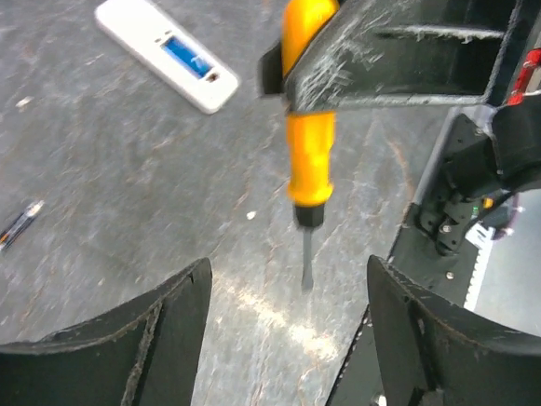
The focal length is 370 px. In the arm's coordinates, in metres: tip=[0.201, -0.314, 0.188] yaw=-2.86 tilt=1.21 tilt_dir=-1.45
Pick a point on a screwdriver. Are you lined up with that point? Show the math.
Screwdriver: at (311, 130)
Going straight down, the gripper lands at: (206, 303)
Offset right in the image ≈ -0.007 m, ignoring height (the point only appears right of the landing spot because of the viewpoint)
Offset up in the image ≈ 0.042 m
Image right, in the arm's axes = (cos(yaw), sin(yaw)) = (cos(-2.86), sin(-2.86)) = (-0.961, -0.278)
Image up, in the arm's axes = (-sin(yaw), cos(yaw)) = (0.278, -0.961)
Move = offset right × image right + offset up × image up = -0.007 × (-0.961, -0.278) + 0.042 × (0.278, -0.961) = (0.018, -0.038) m
Target = tip + move = (0.201, -0.314) + (0.018, -0.038) = (0.219, -0.352) m
Distance to move = √(0.018² + (-0.038)²) = 0.042 m
Lined up (within 0.02 m)? 0.042 ≥ 0.02, so no
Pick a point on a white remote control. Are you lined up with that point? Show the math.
White remote control: at (131, 19)
Going straight down, the gripper lands at: (206, 303)
Offset right in the image ≈ -0.089 m
Offset up in the image ≈ 0.241 m
Image right, in the arm's axes = (cos(yaw), sin(yaw)) = (cos(-2.86), sin(-2.86)) = (-0.961, -0.278)
Image up, in the arm's axes = (-sin(yaw), cos(yaw)) = (0.278, -0.961)
Move = offset right × image right + offset up × image up = -0.089 × (-0.961, -0.278) + 0.241 × (0.278, -0.961) = (0.153, -0.207) m
Target = tip + move = (0.201, -0.314) + (0.153, -0.207) = (0.354, -0.521) m
Distance to move = √(0.153² + (-0.207)²) = 0.257 m
Lined up (within 0.02 m)? 0.257 ≥ 0.02, so no
